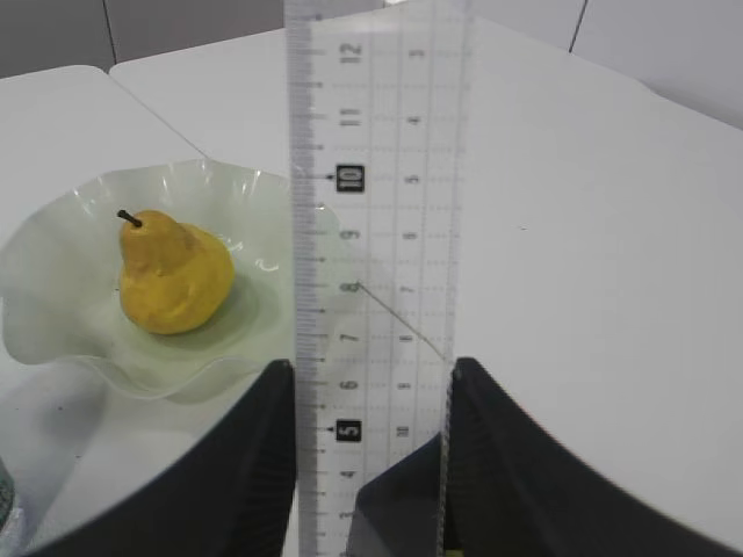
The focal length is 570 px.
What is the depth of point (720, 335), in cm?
43.7
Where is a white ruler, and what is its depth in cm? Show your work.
Pixel: (377, 78)
Edge pixels: (296, 278), (455, 278)
Span in the image = 455 - 296 = 159 px
Actual span ~ 3.1 cm
Depth = focal length * actual span / span in the image = 570 * 3.1 / 159 = 11.1 cm
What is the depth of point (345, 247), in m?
0.108
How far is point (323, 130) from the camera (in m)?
0.104
